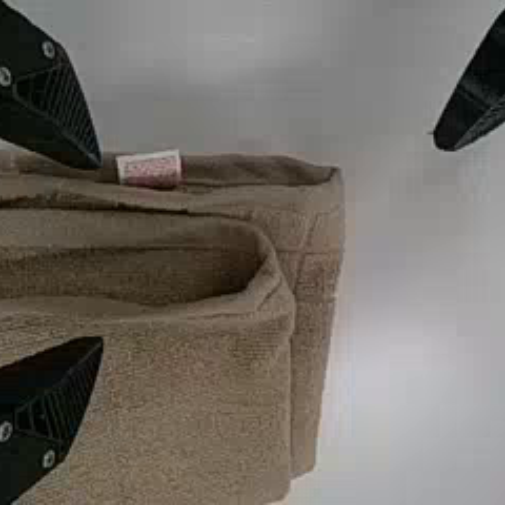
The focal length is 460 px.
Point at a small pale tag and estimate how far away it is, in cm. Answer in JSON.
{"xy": [146, 171], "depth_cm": 21.5}
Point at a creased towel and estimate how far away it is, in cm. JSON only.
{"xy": [11, 196], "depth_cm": 19.6}
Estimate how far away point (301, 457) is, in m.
0.283
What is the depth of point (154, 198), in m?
0.215
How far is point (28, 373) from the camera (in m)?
0.149
